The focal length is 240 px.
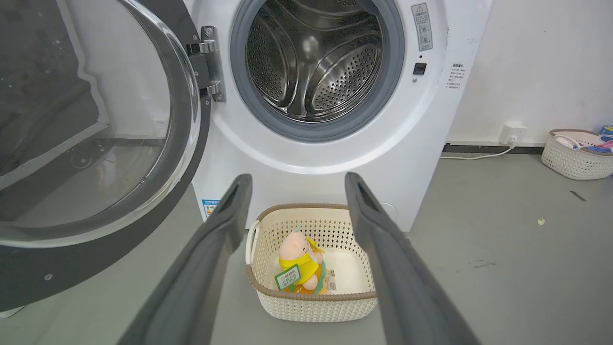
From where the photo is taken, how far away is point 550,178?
964 millimetres

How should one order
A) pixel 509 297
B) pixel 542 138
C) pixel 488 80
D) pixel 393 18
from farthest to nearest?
1. pixel 542 138
2. pixel 488 80
3. pixel 509 297
4. pixel 393 18

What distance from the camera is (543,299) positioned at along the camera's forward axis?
542 mm

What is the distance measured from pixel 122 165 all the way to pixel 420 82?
549 millimetres

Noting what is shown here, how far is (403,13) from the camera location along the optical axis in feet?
1.342

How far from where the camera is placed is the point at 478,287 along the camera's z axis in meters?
0.575

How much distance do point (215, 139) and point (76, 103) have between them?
0.274 meters

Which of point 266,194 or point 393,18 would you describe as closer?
point 393,18

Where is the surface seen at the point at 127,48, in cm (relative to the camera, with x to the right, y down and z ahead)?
(-21.5, -14.5, 27.9)

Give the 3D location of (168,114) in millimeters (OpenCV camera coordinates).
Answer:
(-206, -80, 356)

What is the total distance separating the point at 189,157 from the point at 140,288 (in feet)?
1.493

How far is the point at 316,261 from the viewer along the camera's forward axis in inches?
20.39

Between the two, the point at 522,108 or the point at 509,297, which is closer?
the point at 509,297

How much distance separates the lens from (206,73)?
0.430 m

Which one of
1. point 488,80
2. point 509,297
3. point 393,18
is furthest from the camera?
point 488,80

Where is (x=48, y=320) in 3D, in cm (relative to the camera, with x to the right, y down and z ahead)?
(-58.1, 35.3, 49.5)

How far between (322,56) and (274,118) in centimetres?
38.7

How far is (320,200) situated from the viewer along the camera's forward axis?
0.618m

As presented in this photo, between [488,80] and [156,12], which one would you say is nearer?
[156,12]

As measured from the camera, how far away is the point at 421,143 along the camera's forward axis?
1.726 ft

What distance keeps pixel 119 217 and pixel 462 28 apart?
607 mm

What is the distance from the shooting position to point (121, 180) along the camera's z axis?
33.9cm

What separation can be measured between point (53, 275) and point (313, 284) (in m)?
0.417
